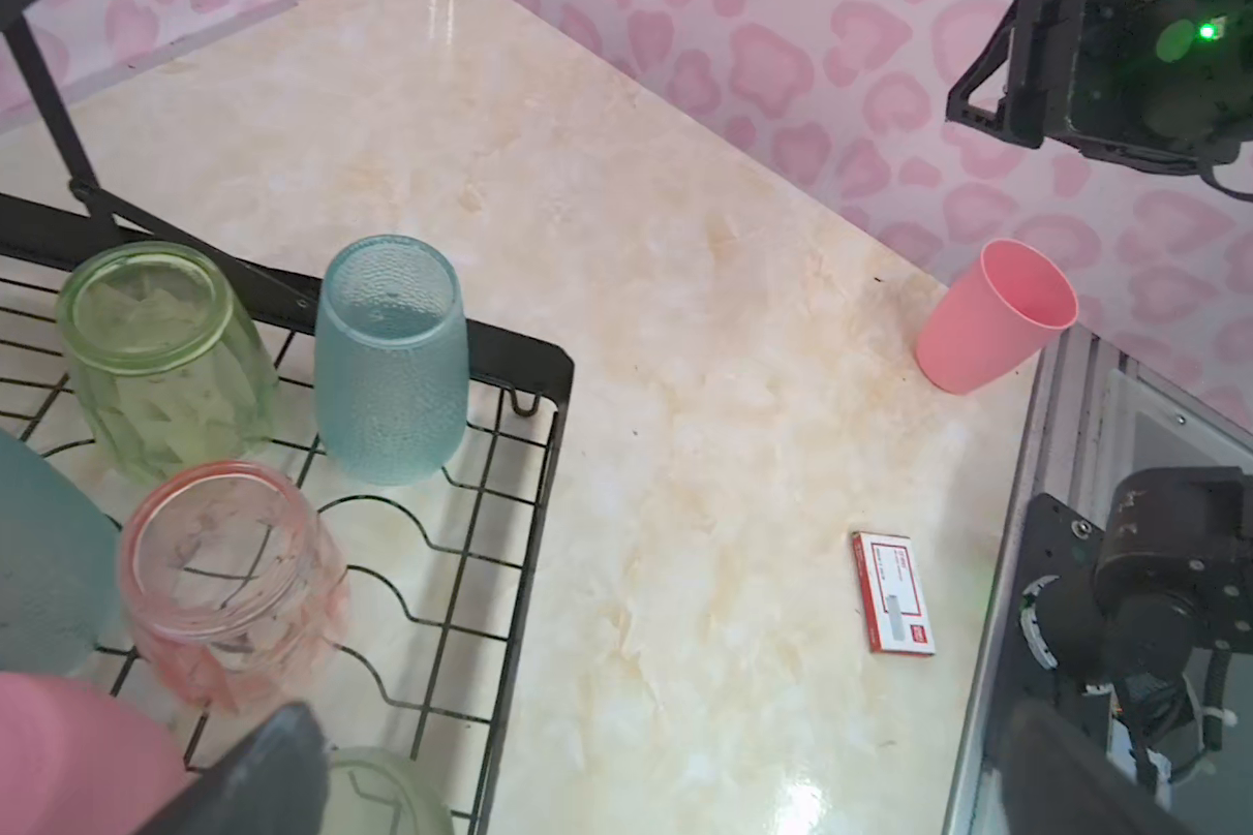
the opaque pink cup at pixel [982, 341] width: 75 millimetres
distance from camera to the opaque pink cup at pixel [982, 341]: 520 millimetres
